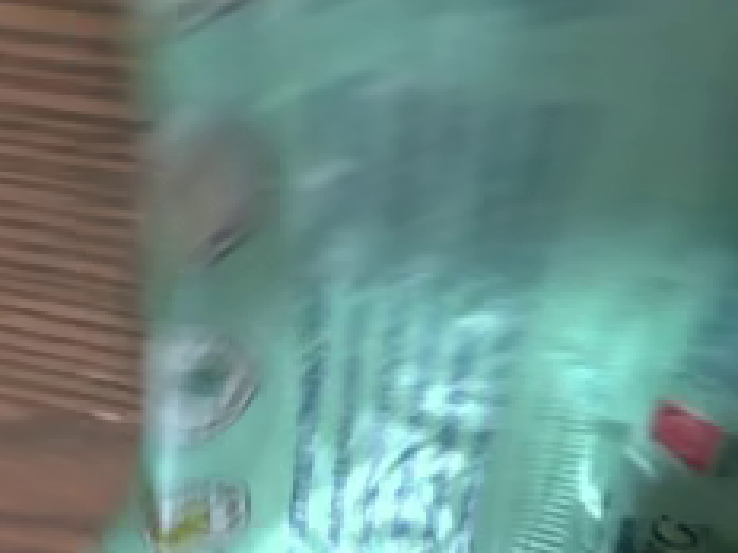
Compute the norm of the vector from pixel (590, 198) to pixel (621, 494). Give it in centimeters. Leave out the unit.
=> 3.3
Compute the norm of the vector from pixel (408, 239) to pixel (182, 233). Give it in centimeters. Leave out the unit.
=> 2.5
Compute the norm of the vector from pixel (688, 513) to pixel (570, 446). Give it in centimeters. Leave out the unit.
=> 1.3
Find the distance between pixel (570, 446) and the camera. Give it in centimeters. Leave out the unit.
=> 10.7
